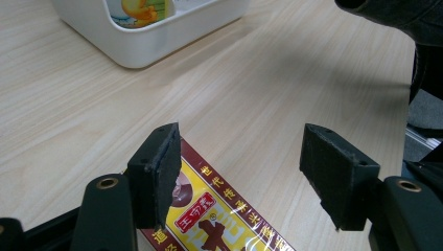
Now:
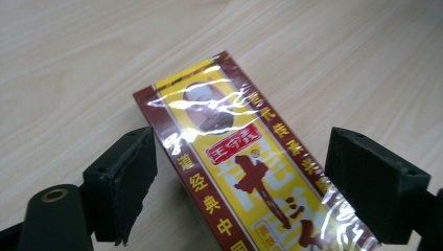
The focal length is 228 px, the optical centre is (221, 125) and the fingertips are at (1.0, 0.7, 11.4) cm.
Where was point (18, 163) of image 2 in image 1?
out of view
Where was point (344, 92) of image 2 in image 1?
[271, 149]
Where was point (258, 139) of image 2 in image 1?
[214, 204]
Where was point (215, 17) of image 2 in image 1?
[164, 98]
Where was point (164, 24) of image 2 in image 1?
[119, 108]
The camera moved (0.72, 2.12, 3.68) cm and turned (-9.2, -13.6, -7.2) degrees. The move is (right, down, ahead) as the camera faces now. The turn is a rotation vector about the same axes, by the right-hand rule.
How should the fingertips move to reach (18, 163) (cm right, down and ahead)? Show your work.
Same point in image 1: out of view, so can't triangulate
Depth by eye ≈ 12.3 cm
Right of the camera ≈ -11.1 cm
Down from the camera ≈ 2.1 cm
From the fingertips = (right, down, depth) − fingertips = (-11.1, 2.1, 12.3) − (1.0, 0.7, 11.4) = (-12.1, 1.4, 0.9) cm
Would closing now pinch that exact spot? no
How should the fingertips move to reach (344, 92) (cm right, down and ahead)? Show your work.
Same point in image 1: (271, 149)
Lens distortion: small
Corrected for the turn = (271, 149) rotated by (9.2, 13.6, 7.2) degrees = (330, 123)
Parallax in y = 123 − 92 = 31 px
Pixels from centre = 123 − 125 = -2 px
Depth = (focal length × move down − pixels from centre × move ahead) ÷ parallax = (228 × 2.12 − (-2) × 3.68) ÷ 31 = (483.36 − (-7.36)) ÷ 31 = 490.72 ÷ 31 = 15.8 cm
Right of the camera = (x − centre x) × depth ÷ focal length = (344 − 221) × 15.8 ÷ 228 = 8.5 cm
Down from the camera = (y − centre y) × depth ÷ focal length = (92 − 125) × 15.8 ÷ 228 = -2.3 cm
From the fingertips = (right, down, depth) − fingertips = (8.5, -2.3, 15.8) − (1.0, 0.7, 11.4) = (7.5, -3.0, 4.4) cm
Would closing now pinch that exact spot? no
